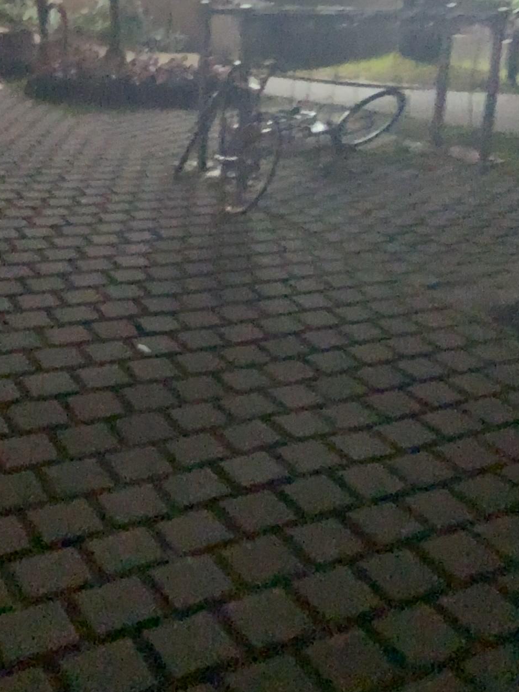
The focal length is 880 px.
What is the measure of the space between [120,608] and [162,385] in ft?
4.02

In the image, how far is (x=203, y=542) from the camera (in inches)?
94.1

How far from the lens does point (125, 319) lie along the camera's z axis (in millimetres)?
3775

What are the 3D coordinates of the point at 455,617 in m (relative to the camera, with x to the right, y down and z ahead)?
(0.47, 0.65, 2.18)

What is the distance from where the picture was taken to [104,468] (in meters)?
2.72

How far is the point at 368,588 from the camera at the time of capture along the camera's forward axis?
2252mm

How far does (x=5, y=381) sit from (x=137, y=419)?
0.52 metres

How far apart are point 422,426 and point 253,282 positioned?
1515 mm

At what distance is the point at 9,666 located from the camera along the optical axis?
193 cm

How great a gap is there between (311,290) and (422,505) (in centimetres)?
183

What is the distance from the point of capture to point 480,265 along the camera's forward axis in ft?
15.2

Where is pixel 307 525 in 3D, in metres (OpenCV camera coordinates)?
(0.13, 0.50, 2.49)

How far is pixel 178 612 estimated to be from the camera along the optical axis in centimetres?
212

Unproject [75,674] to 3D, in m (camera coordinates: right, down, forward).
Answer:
(-0.39, 0.69, 1.92)

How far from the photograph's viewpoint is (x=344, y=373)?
345 cm

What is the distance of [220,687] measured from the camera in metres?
1.91
